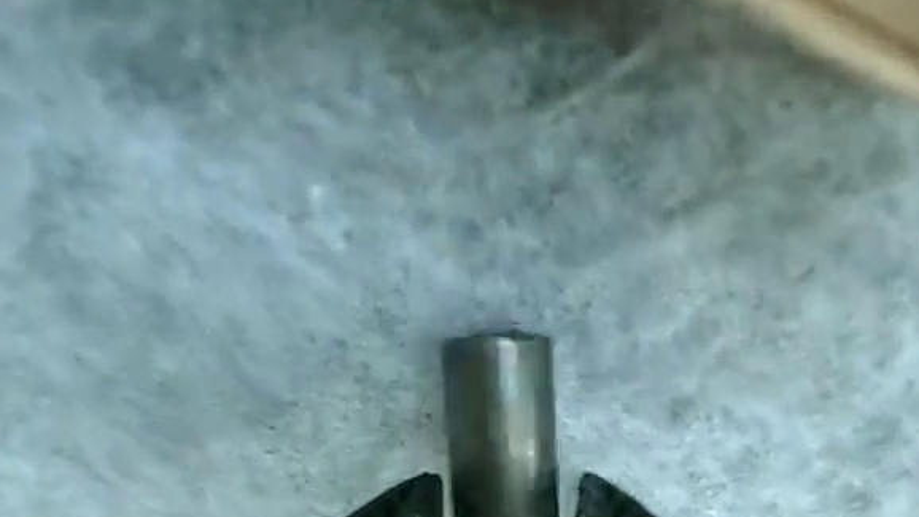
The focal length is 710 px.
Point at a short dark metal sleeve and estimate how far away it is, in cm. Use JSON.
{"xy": [501, 411], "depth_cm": 11.7}
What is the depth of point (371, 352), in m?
0.13
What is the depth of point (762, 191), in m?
0.11
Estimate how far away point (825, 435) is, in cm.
13.3
